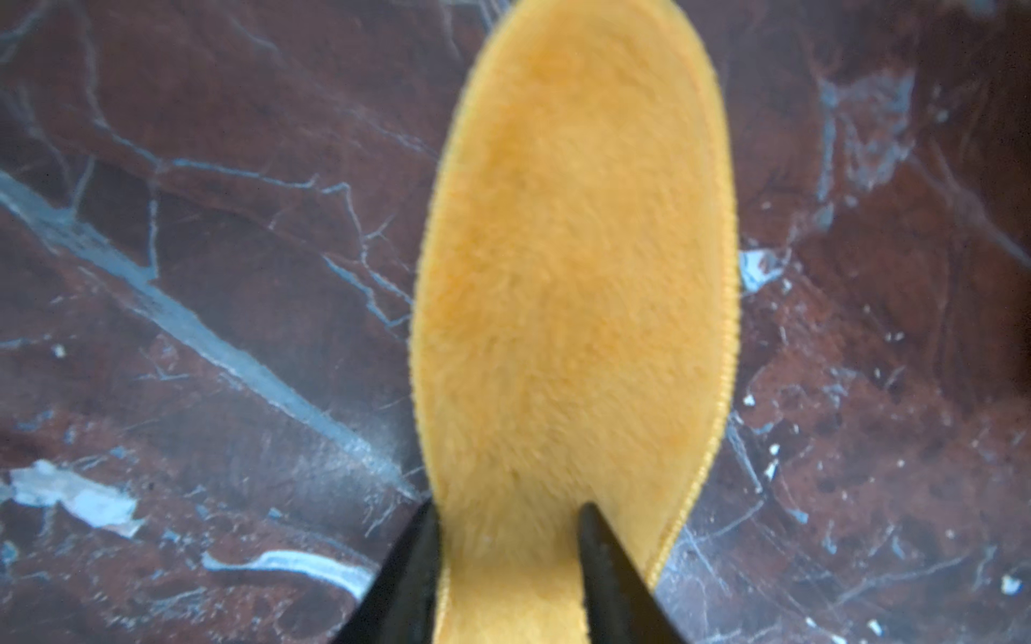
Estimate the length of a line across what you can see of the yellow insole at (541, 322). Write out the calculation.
Actual size: about 7.8 cm
Endpoints: (413, 322), (737, 322)
Size in the image = 737 - 413 = 324 px
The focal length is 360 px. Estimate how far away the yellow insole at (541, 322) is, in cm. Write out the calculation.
Depth = focal length * actual size / size in the image = 360 * 7.8 / 324 = 8.7 cm
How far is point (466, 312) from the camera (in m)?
0.082
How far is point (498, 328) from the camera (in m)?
0.083
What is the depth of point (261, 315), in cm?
8.8
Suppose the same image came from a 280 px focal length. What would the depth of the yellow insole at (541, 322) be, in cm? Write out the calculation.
Depth = focal length * actual size / size in the image = 280 * 7.8 / 324 = 6.7 cm
